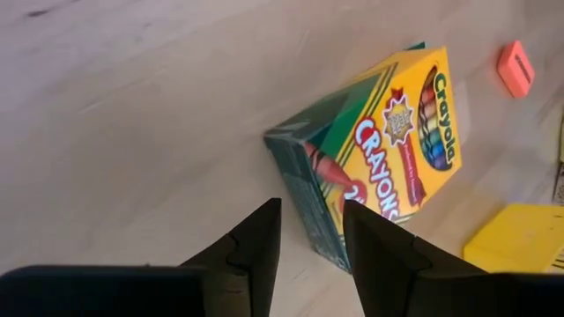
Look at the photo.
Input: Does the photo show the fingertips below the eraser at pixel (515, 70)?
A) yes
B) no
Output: A) yes
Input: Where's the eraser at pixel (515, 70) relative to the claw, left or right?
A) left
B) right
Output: B) right
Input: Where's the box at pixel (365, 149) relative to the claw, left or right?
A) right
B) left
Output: A) right
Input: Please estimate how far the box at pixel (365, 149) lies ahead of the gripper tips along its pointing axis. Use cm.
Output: 1.9 centimeters
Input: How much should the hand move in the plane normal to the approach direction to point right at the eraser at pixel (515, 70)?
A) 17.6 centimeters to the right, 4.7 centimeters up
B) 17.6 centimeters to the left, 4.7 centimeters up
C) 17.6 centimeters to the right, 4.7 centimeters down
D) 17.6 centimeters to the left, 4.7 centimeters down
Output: A) 17.6 centimeters to the right, 4.7 centimeters up
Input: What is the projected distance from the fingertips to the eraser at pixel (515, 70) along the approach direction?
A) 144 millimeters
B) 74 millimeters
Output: A) 144 millimeters
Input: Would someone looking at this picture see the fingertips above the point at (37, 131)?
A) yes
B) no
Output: B) no
